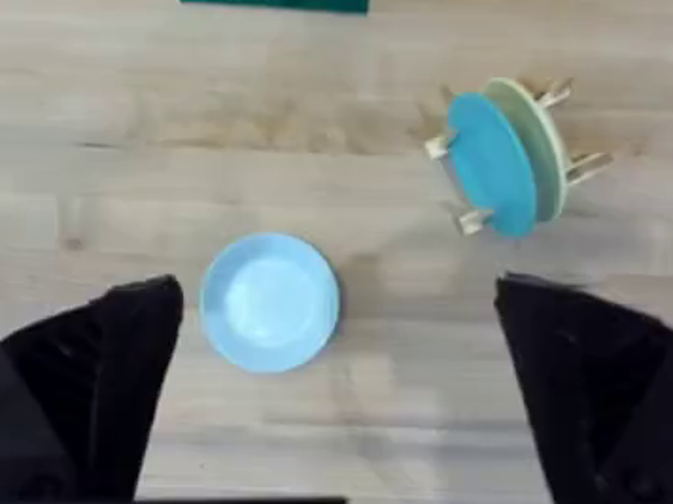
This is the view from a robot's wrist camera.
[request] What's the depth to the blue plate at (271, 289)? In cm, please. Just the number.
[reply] 56.9
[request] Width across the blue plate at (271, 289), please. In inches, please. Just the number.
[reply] 4.4
